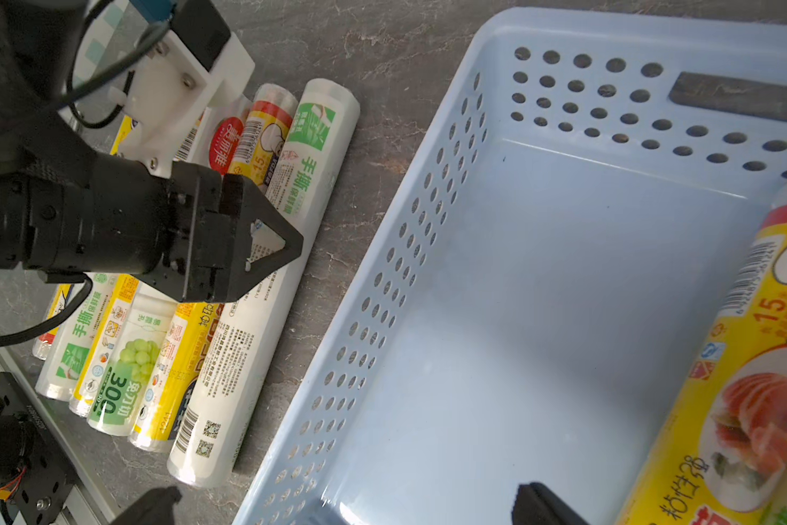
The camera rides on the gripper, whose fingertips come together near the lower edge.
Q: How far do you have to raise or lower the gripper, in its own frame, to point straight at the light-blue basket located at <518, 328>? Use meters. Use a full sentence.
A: In gripper coordinates, the vertical correction needed to align with the light-blue basket located at <518, 328> is 0.025 meters down.
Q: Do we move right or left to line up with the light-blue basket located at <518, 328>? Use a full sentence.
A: Measured against the claw, the light-blue basket located at <518, 328> lies right.
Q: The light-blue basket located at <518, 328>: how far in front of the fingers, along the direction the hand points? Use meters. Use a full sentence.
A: Along where the gripper points, the separation between its tips and the light-blue basket located at <518, 328> is 0.141 meters.
